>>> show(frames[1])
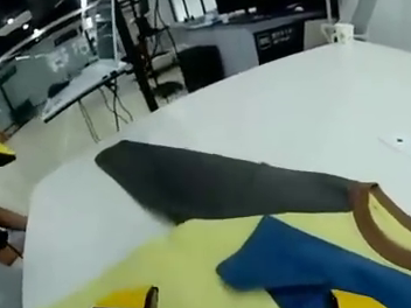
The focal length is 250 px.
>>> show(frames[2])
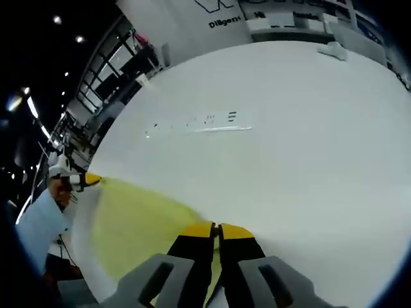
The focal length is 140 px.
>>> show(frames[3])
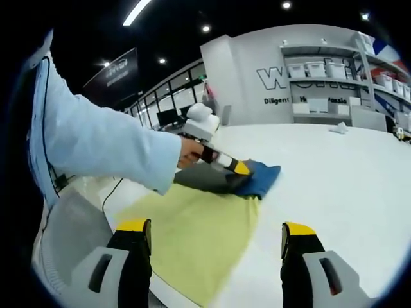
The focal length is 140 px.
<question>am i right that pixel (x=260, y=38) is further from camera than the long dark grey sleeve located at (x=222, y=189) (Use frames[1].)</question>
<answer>yep</answer>
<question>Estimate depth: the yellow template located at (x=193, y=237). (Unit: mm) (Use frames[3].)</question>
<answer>227 mm</answer>
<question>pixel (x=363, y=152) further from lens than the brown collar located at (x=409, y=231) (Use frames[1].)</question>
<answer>yep</answer>
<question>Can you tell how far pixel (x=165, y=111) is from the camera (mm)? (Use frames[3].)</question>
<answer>2866 mm</answer>
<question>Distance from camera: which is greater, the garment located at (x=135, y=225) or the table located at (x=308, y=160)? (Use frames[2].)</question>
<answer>the garment</answer>
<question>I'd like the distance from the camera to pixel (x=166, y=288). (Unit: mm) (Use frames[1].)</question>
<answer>207 mm</answer>
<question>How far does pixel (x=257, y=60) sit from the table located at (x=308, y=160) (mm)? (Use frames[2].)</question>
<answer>365 mm</answer>
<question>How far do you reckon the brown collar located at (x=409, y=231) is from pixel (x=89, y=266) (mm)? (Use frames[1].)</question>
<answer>359 mm</answer>
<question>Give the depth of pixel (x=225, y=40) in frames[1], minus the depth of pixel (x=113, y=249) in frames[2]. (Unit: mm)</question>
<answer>2062 mm</answer>
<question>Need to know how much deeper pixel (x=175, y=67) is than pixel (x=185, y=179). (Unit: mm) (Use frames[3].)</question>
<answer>3105 mm</answer>
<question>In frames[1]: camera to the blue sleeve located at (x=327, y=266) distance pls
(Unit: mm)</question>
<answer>175 mm</answer>
